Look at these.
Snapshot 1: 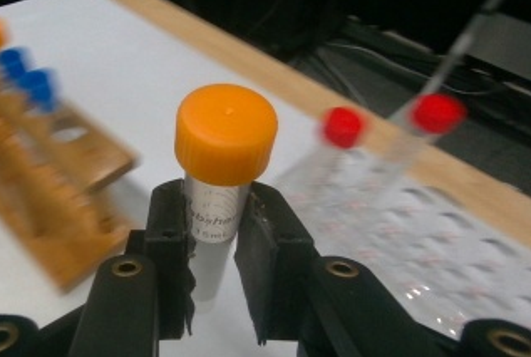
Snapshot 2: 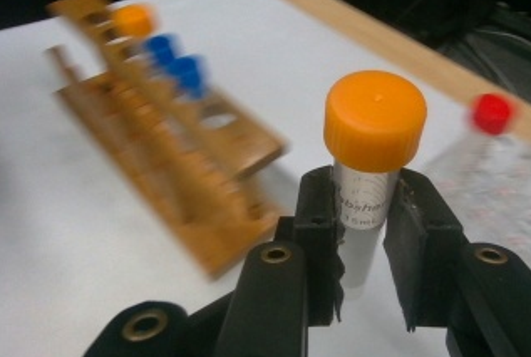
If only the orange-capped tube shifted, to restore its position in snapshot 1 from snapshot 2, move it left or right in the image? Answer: Left.
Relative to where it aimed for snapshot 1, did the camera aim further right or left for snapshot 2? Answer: Left.
